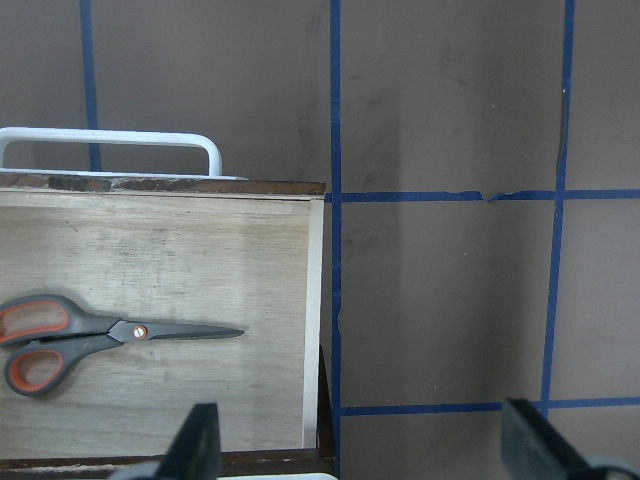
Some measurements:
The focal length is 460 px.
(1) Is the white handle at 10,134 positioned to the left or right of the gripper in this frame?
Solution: left
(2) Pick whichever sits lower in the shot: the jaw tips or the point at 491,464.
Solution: The point at 491,464
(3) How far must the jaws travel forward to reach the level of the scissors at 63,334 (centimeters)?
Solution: 19.9
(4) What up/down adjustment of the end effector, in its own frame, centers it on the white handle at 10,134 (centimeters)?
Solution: up: 11.8
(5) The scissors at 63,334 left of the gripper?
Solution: Yep
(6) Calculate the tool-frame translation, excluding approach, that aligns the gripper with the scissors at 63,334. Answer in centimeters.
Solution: left: 21.5; down: 3.4
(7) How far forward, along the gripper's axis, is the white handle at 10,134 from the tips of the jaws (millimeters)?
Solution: 179
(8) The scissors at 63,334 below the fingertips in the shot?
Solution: Nope
